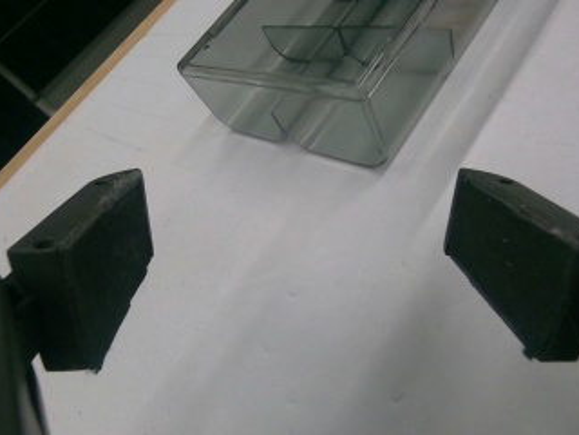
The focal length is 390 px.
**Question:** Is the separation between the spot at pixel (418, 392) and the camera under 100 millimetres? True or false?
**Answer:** false

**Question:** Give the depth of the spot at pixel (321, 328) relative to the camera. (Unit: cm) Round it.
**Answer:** 15 centimetres

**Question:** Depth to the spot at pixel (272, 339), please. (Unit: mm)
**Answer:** 155 millimetres

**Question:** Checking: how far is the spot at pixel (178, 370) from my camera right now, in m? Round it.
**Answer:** 0.17 metres

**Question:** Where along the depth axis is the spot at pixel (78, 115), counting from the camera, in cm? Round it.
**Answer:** 37 centimetres

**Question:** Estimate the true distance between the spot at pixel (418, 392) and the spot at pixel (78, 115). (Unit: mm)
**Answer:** 375 millimetres

